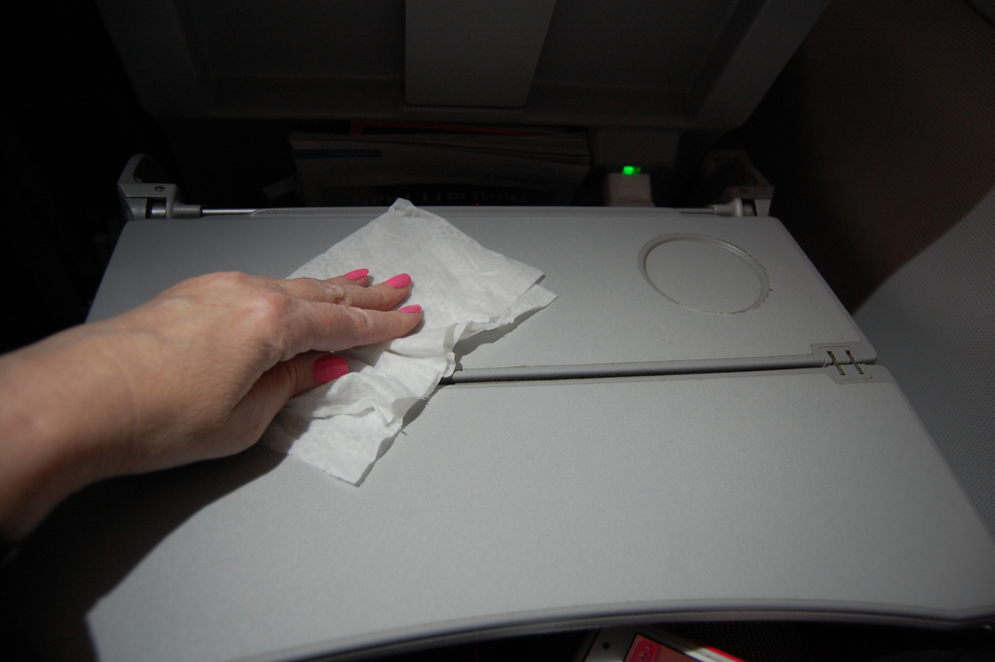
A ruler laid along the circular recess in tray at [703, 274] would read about 80 mm.
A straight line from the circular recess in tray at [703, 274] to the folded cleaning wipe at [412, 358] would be 187 mm long.
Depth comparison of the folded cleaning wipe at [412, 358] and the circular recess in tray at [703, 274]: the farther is the circular recess in tray.
